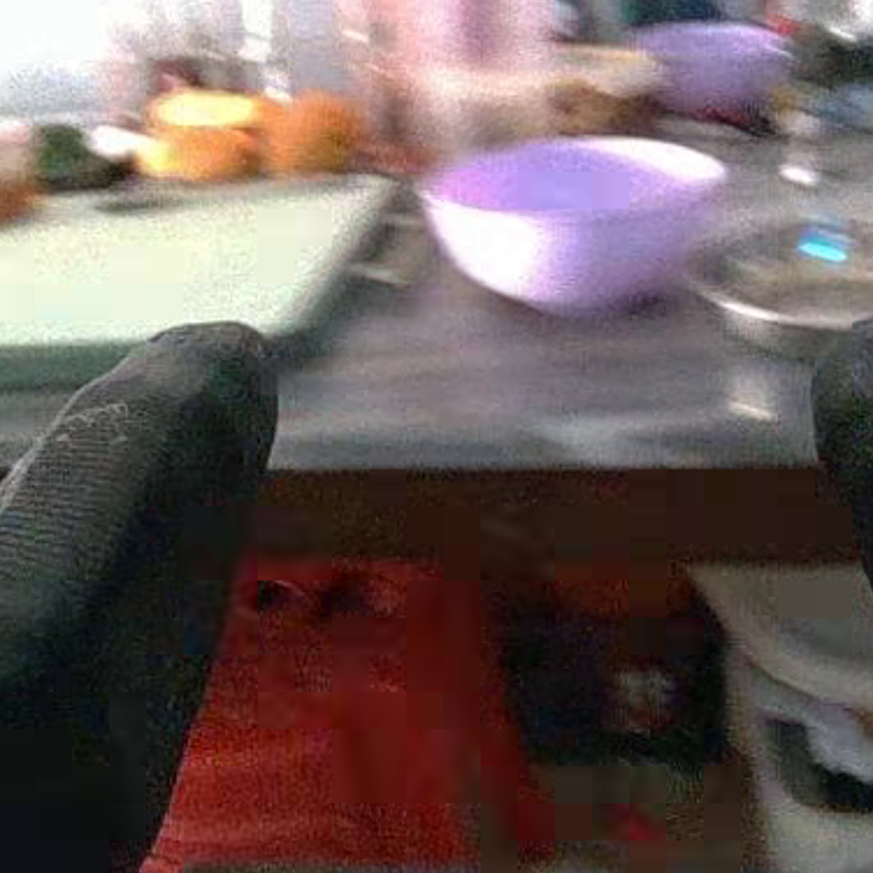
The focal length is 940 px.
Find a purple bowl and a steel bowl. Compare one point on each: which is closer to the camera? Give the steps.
Purple bowl: at (725, 66), depth ≈ 73.6 cm
Steel bowl: at (792, 284), depth ≈ 43.0 cm
Depths: 43.0 < 73.6
Answer: steel bowl
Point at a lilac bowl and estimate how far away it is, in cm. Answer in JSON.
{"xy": [570, 226], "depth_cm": 37.2}
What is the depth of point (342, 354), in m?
0.44
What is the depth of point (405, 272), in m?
0.52
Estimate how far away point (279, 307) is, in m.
0.45
